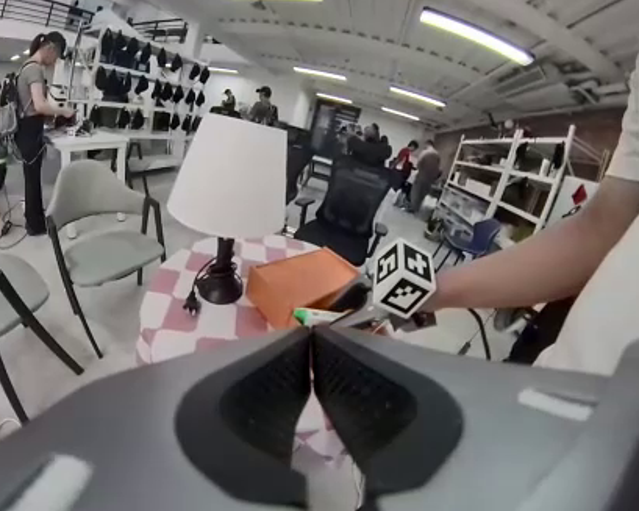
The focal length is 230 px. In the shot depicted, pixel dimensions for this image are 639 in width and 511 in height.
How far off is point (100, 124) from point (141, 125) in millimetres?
594

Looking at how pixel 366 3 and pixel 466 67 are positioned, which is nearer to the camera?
pixel 366 3

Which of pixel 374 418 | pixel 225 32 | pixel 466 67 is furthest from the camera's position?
pixel 225 32

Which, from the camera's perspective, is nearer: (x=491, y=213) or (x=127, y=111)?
(x=127, y=111)

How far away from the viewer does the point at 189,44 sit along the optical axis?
8.879 ft

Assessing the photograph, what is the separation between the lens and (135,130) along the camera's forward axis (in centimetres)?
227.2

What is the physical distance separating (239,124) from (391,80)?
5.362 m

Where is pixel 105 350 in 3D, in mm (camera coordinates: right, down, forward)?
(-991, 501, 859)

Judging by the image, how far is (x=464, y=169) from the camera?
381.5cm

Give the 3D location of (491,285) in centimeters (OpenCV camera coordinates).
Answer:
(24.9, 5.1, 31.0)

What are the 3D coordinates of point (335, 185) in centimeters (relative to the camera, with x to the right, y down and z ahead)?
(12.8, -55.2, 179.9)

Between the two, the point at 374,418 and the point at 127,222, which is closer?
the point at 374,418

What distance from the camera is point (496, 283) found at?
30.5 centimetres

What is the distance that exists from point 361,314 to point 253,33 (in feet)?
17.210

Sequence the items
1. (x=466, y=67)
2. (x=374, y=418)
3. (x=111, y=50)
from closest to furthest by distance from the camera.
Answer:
(x=374, y=418) → (x=111, y=50) → (x=466, y=67)

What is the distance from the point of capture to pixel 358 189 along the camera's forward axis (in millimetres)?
1765

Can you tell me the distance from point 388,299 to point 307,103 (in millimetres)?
5608

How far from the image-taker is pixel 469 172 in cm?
368.9

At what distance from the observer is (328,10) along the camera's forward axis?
2.152 meters

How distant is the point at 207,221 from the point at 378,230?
1355 mm

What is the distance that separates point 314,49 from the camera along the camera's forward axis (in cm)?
348.6

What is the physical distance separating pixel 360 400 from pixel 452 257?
138.18 inches

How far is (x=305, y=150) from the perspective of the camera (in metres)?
2.056
